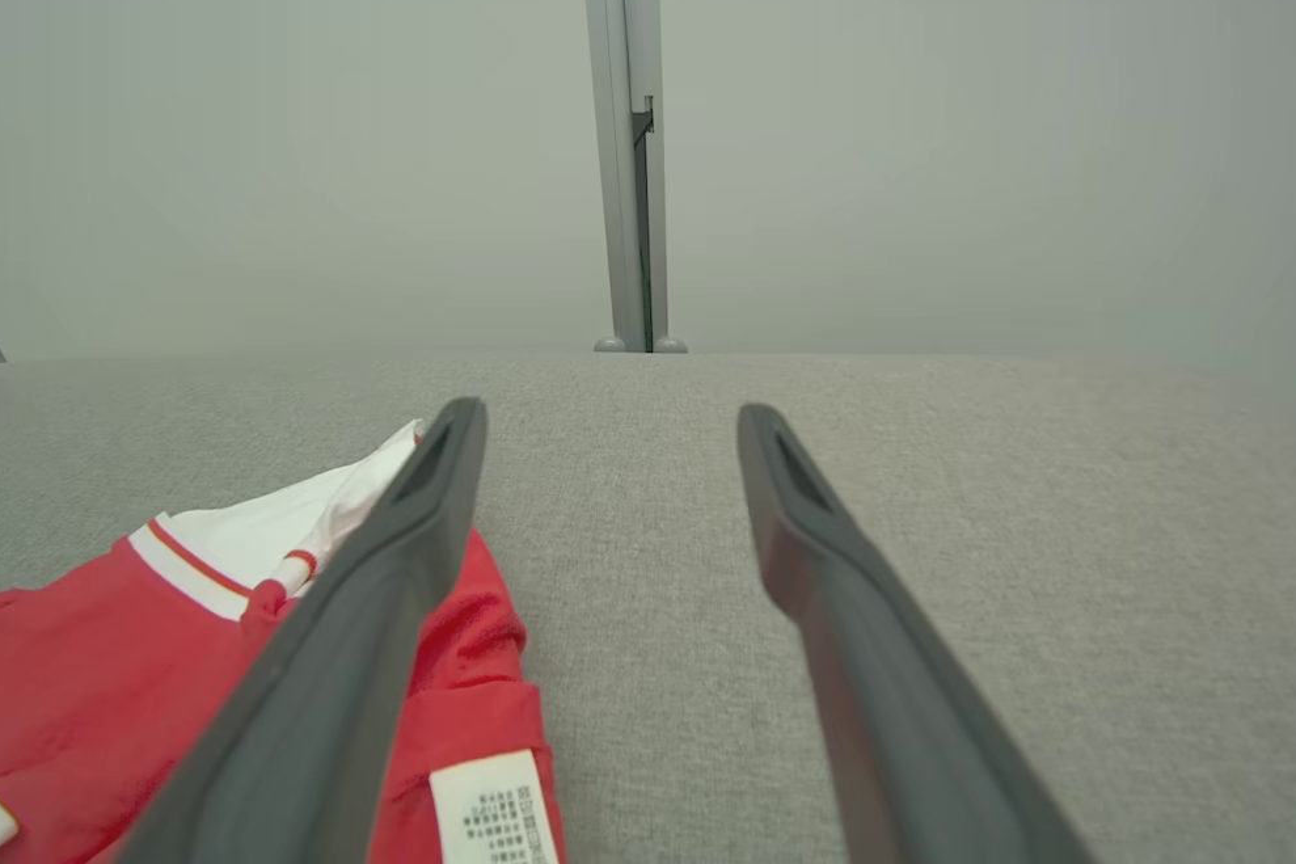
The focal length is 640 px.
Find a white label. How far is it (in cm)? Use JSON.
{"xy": [485, 789], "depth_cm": 14.7}
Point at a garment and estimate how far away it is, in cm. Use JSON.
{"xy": [72, 678], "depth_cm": 19.9}
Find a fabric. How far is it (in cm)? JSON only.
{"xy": [1178, 567], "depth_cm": 23.3}
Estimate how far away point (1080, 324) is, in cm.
63.7
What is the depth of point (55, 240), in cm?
79.7
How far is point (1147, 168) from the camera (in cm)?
55.9
